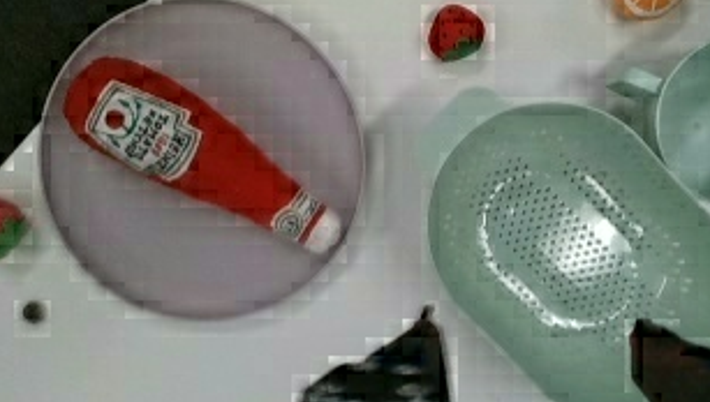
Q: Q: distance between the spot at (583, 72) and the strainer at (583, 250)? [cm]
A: Around 15.2 centimetres, point to point.
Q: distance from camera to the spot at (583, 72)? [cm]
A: I'd say 57.9 centimetres.
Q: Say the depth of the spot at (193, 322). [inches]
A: That's 22.9 inches.
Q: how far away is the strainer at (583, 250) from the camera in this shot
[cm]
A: It's roughly 53.1 centimetres from the lens.
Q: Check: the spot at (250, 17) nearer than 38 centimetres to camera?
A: No.
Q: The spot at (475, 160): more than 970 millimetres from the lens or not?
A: No.
